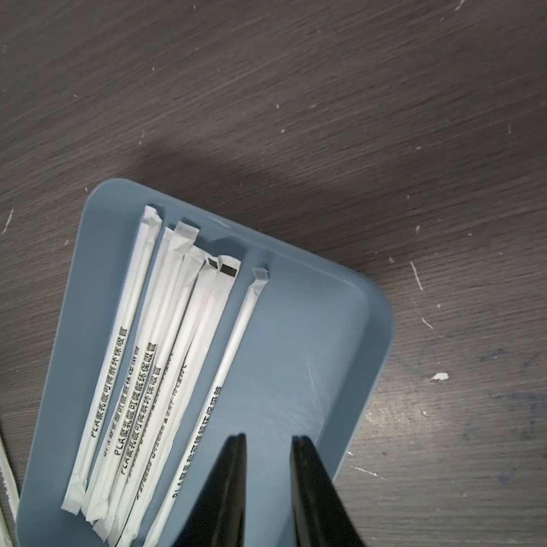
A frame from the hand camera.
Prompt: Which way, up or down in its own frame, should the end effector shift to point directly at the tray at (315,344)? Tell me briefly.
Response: Move the gripper down.

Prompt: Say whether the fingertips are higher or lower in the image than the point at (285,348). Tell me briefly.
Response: The fingertips are lower in the image.

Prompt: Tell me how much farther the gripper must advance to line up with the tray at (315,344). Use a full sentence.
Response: Along where the gripper points, the separation between its tips and the tray is 8.9 cm.

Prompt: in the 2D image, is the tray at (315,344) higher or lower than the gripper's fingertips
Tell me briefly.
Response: The tray at (315,344) is higher in the 2D image.

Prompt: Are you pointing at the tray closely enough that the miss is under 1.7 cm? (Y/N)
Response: N

